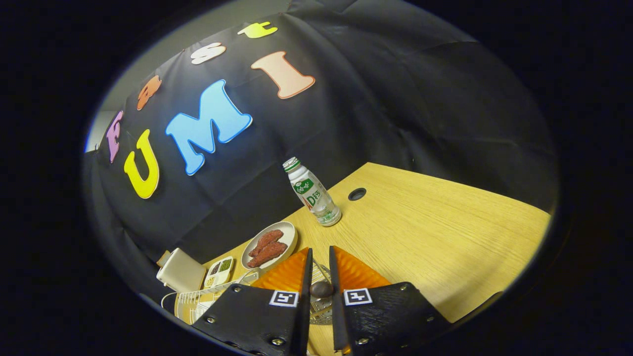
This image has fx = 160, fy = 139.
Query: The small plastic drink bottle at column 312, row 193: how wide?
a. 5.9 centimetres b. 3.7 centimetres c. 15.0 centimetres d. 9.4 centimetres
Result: a. 5.9 centimetres
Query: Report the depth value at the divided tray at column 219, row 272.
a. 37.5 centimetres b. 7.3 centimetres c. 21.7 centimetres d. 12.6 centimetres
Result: a. 37.5 centimetres
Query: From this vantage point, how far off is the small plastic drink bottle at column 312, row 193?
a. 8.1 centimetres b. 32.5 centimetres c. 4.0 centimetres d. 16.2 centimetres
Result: b. 32.5 centimetres
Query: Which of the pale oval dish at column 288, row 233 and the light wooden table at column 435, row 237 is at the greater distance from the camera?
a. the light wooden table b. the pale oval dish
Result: b. the pale oval dish
